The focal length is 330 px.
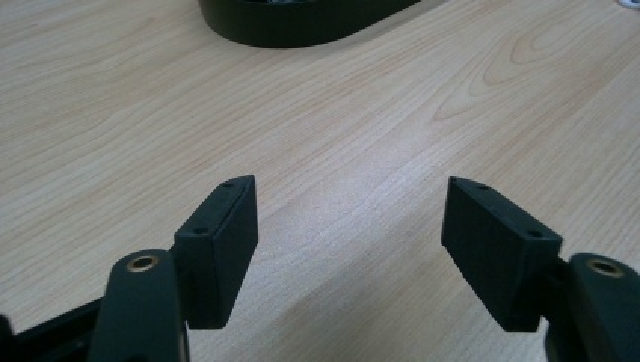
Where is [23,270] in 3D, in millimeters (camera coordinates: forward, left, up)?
(137, 125, -38)

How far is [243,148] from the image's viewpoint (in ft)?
0.568

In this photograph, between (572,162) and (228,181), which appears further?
(572,162)

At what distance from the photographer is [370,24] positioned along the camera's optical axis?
237mm

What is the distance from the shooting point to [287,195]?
6.09 inches

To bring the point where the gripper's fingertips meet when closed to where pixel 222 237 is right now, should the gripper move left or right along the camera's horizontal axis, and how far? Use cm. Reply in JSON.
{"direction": "left", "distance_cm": 3.2}

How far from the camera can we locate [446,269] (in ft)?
0.429

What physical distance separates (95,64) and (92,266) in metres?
0.158

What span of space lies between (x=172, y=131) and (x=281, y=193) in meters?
0.077

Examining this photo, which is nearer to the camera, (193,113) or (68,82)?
(193,113)

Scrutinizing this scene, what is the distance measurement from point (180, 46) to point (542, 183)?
0.790ft

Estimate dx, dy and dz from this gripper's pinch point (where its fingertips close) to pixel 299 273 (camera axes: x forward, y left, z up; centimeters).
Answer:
(1.9, 1.8, -3.0)

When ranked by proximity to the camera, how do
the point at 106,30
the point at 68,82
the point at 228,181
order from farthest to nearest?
the point at 106,30 > the point at 68,82 > the point at 228,181

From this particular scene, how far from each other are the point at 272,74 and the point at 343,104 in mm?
54

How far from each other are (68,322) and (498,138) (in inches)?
7.25

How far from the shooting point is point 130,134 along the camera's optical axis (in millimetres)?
182

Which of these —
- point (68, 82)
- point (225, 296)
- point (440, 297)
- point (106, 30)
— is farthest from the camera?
point (106, 30)

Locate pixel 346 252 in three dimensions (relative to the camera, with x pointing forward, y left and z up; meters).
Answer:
(0.137, -0.011, -0.030)

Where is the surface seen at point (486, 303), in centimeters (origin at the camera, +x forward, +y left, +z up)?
(8.0, -4.1, -3.0)

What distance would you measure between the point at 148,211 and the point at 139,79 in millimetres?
108

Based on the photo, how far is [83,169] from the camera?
169mm

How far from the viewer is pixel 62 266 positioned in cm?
13.8

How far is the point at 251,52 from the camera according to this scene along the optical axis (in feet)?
0.741

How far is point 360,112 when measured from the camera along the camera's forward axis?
186 millimetres

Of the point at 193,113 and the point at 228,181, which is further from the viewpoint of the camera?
the point at 193,113

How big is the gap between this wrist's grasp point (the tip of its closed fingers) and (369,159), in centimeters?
5.7

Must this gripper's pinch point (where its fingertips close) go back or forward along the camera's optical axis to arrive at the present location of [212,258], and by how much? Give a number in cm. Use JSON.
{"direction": "back", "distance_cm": 4.3}
